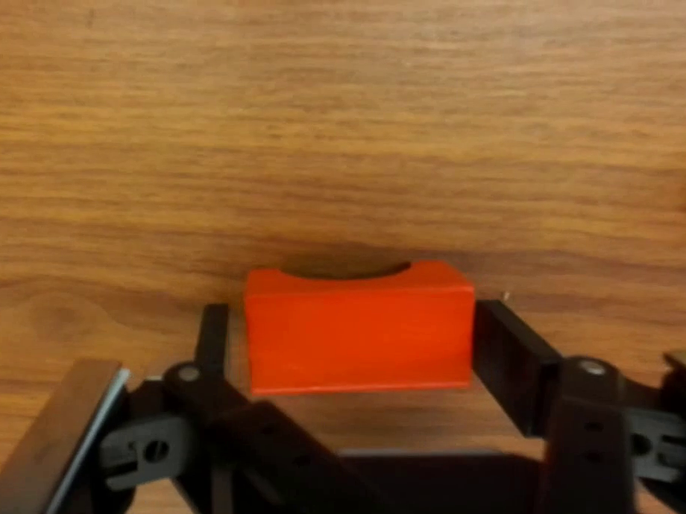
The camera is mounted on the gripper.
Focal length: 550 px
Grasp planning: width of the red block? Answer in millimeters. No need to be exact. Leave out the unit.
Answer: 31
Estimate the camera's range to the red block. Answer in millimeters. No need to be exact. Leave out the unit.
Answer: 150
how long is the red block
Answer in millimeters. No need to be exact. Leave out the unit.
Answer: 62
